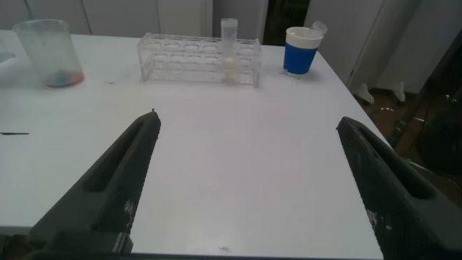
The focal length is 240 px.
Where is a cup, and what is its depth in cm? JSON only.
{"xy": [304, 38], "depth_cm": 47.4}
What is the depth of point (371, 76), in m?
1.769
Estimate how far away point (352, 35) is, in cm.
146.7
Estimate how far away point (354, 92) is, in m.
1.768
